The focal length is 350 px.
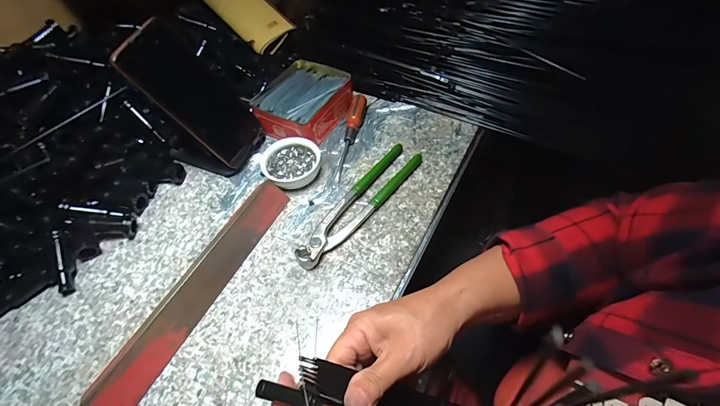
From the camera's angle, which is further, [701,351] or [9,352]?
[9,352]

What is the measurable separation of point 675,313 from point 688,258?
4.8 cm

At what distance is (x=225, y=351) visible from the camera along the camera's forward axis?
32.2 cm

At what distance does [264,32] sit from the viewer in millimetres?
579

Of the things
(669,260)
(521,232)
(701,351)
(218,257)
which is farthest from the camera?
(218,257)

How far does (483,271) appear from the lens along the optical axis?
298 millimetres

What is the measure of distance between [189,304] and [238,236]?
82 millimetres

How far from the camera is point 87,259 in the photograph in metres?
0.393

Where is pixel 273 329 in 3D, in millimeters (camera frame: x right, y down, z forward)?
(-83, 121, 331)

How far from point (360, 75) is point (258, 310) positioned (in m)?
0.381

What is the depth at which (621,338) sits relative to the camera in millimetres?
222

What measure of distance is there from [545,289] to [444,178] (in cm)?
17.5

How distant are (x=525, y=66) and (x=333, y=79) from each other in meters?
0.268

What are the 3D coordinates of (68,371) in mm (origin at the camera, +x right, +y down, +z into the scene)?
(-272, 157, 322)

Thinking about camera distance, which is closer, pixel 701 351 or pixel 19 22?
pixel 701 351

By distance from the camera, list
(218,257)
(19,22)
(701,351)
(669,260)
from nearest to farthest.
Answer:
(701,351), (669,260), (218,257), (19,22)

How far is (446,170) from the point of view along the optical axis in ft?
1.426

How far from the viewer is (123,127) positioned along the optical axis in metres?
0.451

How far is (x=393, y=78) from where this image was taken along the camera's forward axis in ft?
1.725

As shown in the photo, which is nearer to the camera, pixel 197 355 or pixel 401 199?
pixel 197 355

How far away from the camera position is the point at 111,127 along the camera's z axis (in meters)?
0.445

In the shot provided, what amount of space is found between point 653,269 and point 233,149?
1.436ft

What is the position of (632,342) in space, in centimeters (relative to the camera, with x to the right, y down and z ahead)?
(17.0, 8.6, 21.5)
